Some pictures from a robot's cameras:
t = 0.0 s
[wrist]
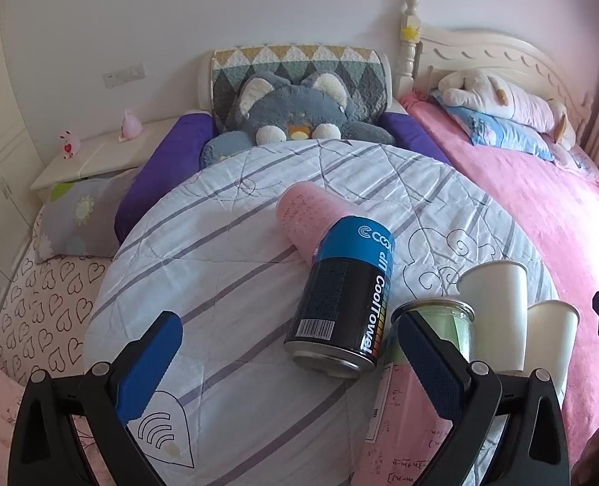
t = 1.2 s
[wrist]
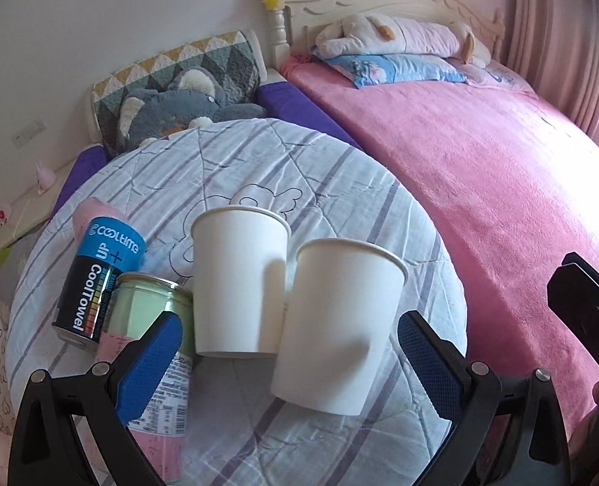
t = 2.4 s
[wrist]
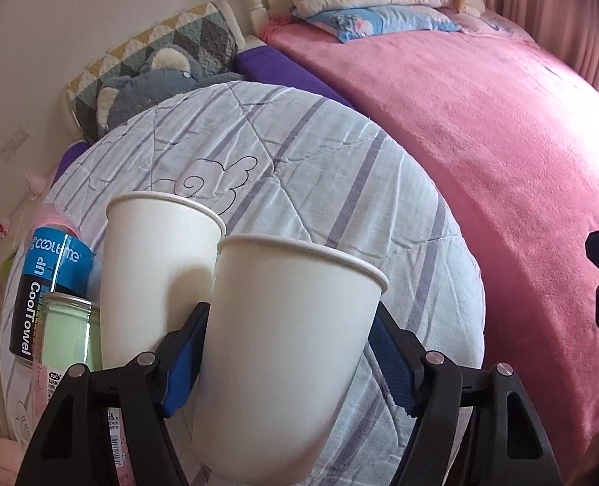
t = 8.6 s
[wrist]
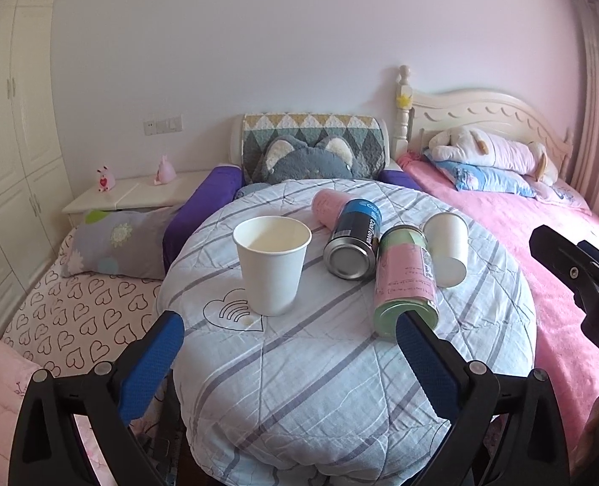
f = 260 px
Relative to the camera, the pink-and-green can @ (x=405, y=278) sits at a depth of 23.5 cm.
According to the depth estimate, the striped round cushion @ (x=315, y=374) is 21.3 cm from the camera.
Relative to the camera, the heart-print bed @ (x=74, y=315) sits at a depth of 70.8 cm.
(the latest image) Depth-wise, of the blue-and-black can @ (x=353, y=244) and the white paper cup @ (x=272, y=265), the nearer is the white paper cup.
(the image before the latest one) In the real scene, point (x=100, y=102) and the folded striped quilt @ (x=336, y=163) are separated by 91.9 cm, point to point.
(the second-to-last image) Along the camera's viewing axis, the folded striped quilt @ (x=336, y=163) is 18.5 cm out.
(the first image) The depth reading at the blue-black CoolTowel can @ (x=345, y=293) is 16.5 cm.
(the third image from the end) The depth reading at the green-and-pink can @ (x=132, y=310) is 13.2 cm.
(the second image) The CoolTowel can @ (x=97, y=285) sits 15.6 cm from the camera.
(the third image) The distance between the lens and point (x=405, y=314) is 12.6 cm.
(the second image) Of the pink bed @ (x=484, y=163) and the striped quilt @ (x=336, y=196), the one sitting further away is the pink bed.
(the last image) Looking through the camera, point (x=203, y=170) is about 140.0 cm away.
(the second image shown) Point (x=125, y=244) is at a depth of 19.0 cm.
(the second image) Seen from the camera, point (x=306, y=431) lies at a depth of 13.7 cm.
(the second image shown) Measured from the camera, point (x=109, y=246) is 17.6 cm away.
